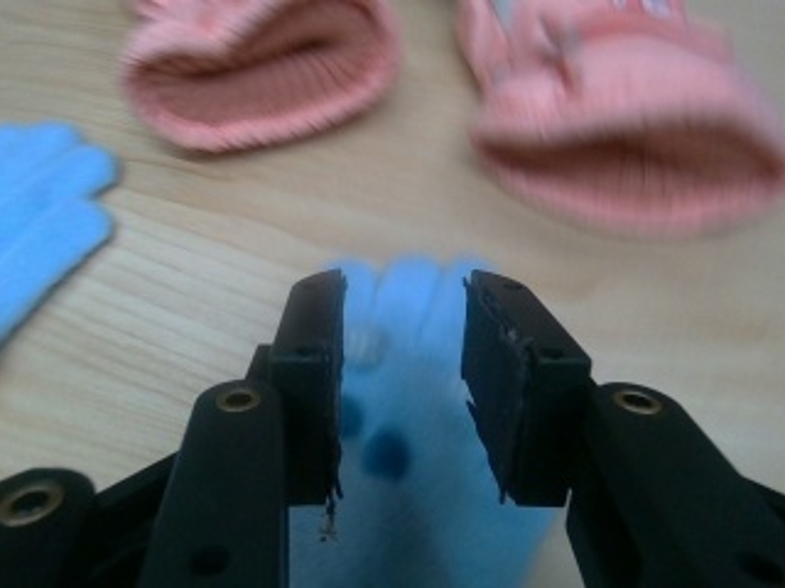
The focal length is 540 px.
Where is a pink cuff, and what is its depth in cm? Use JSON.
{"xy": [251, 72], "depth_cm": 18.8}
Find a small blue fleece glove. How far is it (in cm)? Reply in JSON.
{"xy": [428, 532], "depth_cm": 12.3}
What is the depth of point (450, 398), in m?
0.129
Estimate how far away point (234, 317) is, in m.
0.164
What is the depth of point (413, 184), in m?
0.197
